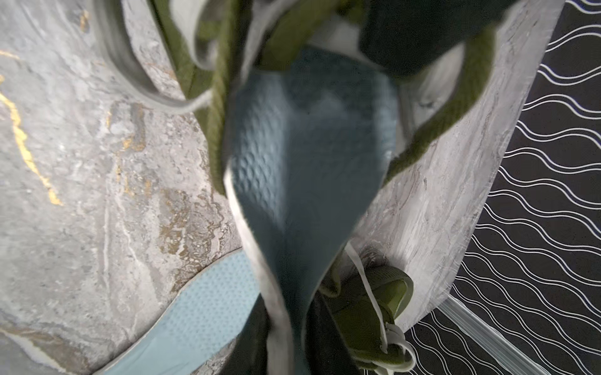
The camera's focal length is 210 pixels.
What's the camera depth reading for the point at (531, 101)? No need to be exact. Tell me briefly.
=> 341 millimeters, roughly.
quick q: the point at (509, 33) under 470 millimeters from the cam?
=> yes
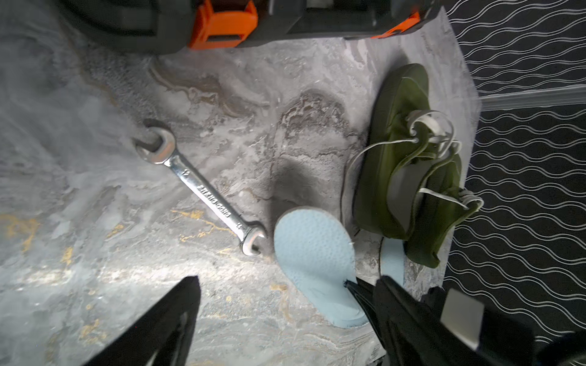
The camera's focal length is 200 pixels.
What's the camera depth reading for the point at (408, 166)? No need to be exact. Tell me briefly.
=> 323 millimeters, roughly.
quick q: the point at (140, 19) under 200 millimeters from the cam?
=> yes
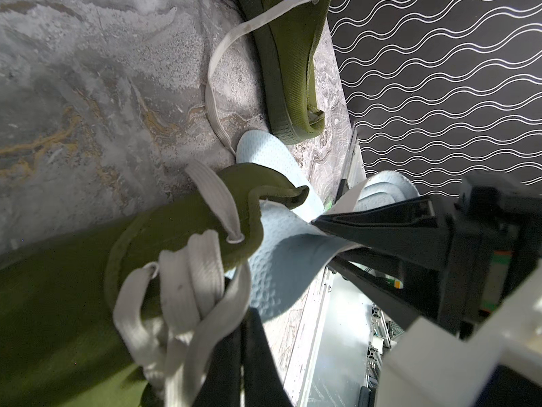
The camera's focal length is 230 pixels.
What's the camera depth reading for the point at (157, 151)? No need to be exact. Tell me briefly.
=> 158 millimeters, roughly.
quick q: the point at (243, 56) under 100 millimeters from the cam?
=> no
